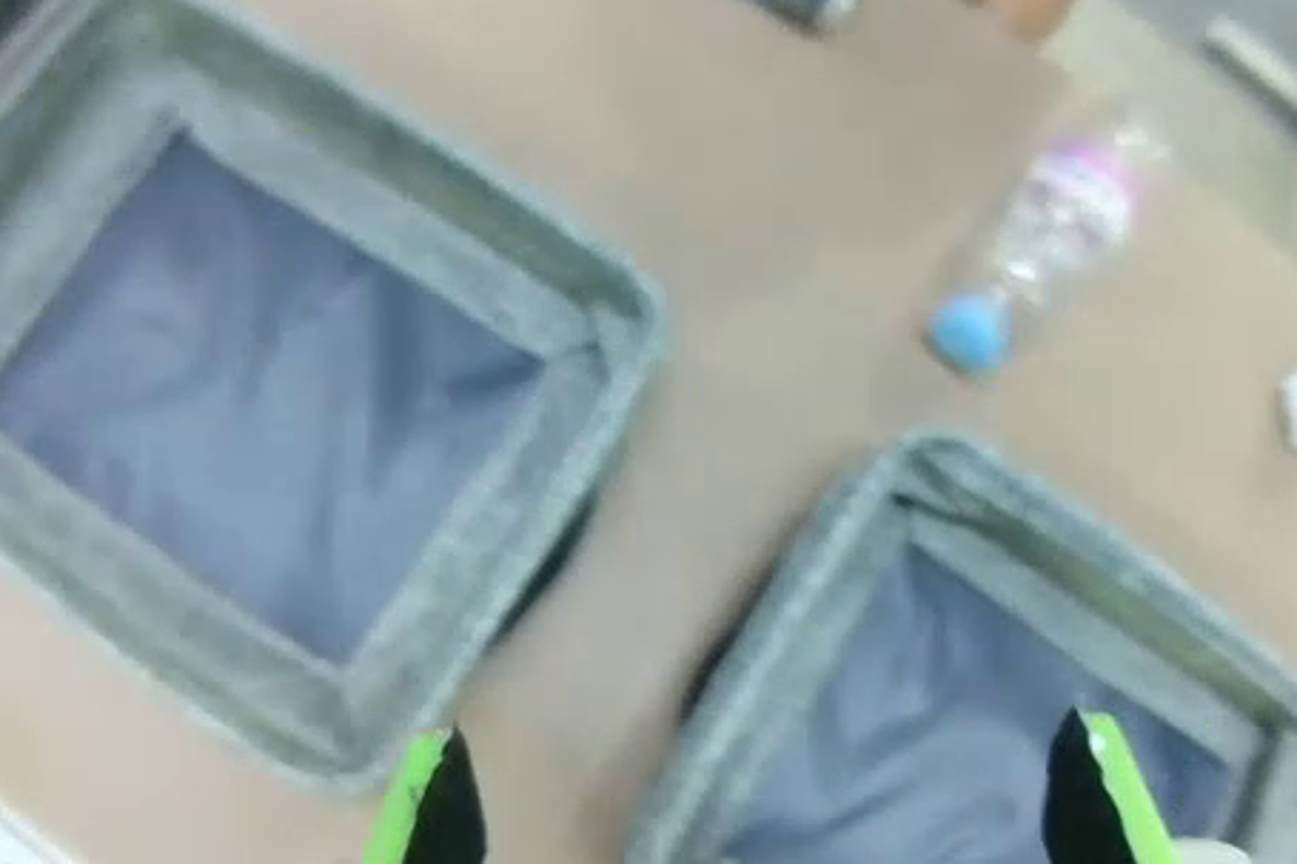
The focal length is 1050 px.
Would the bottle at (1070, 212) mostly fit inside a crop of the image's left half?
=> no
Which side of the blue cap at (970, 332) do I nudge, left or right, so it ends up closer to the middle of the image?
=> right
